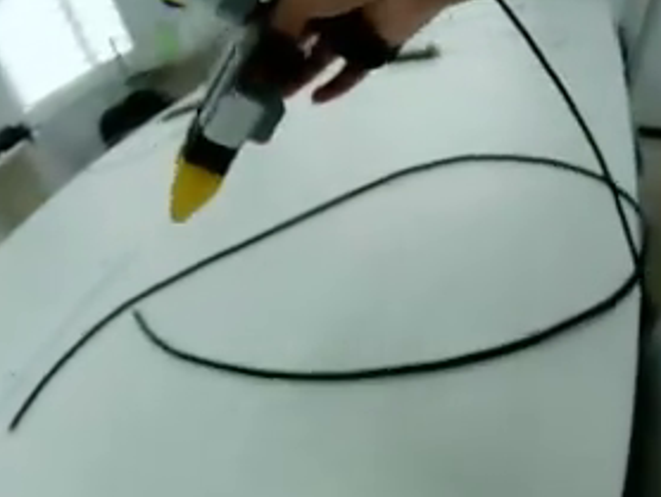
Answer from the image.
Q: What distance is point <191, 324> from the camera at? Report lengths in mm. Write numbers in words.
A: four hundred thirty-seven millimetres
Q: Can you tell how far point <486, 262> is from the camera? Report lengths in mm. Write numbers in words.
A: three hundred eighty-five millimetres
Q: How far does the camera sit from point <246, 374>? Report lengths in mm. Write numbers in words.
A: three hundred fifty-eight millimetres
